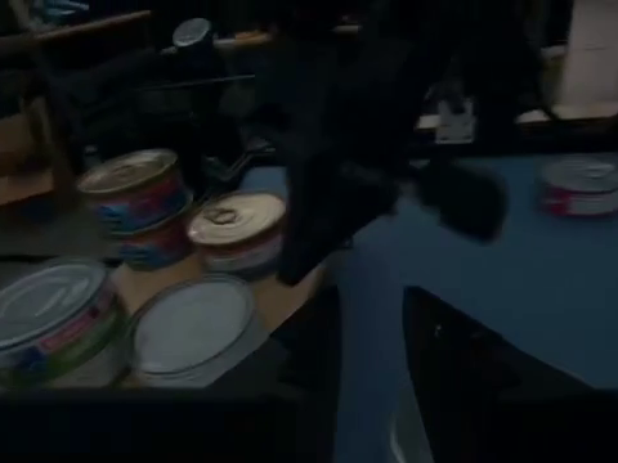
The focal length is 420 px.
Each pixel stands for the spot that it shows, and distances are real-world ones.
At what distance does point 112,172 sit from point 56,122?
2.986 metres

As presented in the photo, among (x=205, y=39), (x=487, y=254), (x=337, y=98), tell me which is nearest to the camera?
(x=337, y=98)

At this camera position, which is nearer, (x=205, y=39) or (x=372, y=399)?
(x=372, y=399)

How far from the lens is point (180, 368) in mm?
234

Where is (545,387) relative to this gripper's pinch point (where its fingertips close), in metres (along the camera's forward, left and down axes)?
(-0.052, -0.015, 0.002)

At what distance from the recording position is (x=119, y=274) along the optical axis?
385 millimetres

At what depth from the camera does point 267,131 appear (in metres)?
0.243

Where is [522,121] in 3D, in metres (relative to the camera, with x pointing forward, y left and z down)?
(0.572, -0.304, -0.157)

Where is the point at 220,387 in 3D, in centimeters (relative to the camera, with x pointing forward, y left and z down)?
(6.0, 1.2, 2.2)

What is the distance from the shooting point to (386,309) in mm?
343

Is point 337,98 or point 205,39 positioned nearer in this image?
point 337,98

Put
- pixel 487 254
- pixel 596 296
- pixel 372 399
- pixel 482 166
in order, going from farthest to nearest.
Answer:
pixel 482 166 > pixel 487 254 > pixel 596 296 > pixel 372 399

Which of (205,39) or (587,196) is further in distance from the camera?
(205,39)

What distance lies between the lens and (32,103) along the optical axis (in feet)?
9.547

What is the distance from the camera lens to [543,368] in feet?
0.203

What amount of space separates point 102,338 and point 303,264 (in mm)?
132

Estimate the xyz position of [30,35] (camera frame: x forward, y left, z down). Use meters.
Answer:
(3.024, 1.919, -1.357)

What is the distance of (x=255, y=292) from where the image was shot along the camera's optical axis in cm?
32.4

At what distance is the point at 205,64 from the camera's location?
1381mm

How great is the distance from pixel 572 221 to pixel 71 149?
2.862m

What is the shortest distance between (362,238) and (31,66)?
3470 millimetres

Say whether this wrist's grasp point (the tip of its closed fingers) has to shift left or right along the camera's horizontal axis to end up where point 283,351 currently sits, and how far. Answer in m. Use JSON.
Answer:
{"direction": "left", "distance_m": 0.022}

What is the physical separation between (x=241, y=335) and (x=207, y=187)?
374 millimetres

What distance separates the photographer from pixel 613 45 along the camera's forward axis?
2.880 meters

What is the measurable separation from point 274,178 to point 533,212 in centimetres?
34.0

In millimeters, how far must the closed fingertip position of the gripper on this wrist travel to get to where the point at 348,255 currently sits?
308

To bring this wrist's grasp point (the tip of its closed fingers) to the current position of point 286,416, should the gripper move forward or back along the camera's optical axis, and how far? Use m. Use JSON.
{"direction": "back", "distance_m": 0.065}
